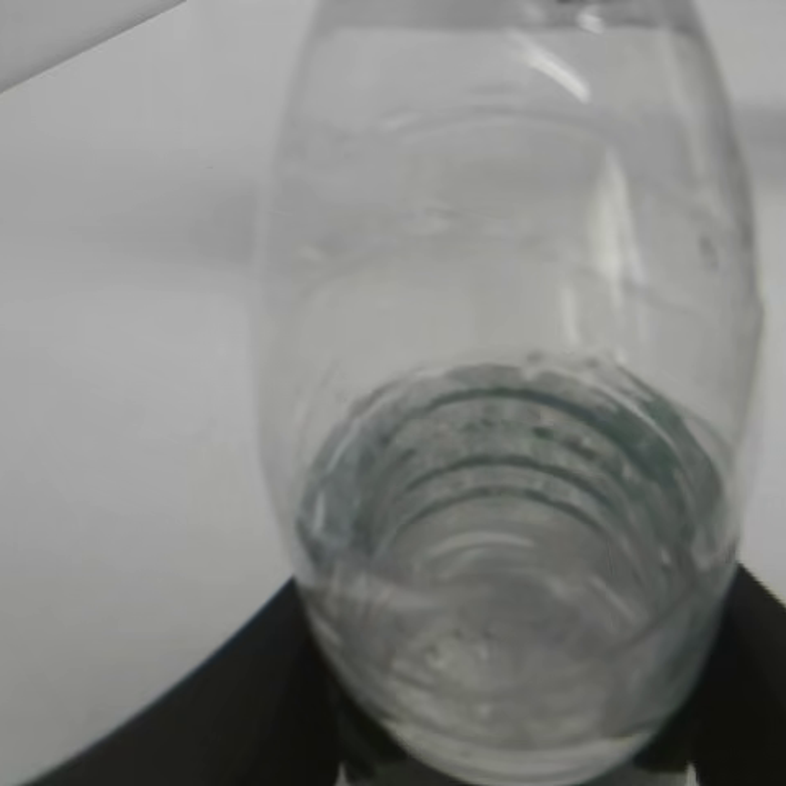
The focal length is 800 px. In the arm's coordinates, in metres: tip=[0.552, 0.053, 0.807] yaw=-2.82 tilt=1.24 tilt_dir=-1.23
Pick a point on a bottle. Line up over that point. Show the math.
Bottle: pixel (510, 310)
Going straight down, the gripper lands at: (523, 768)
Offset right in the image ≈ -0.004 m
Offset up in the image ≈ 0.166 m
Image right, in the arm's axes = (cos(yaw), sin(yaw)) = (cos(-2.82), sin(-2.82)) = (-0.949, -0.316)
Image up, in the arm's axes = (-sin(yaw), cos(yaw)) = (0.316, -0.949)
Move = offset right × image right + offset up × image up = -0.004 × (-0.949, -0.316) + 0.166 × (0.316, -0.949) = (0.056, -0.156) m
Target = tip + move = (0.552, 0.053) + (0.056, -0.156) = (0.608, -0.103) m
Length of the move = √(0.056² + (-0.156)²) = 0.166 m
Lined up before the move (within 0.02 m)? 0.166 ≥ 0.02, so no
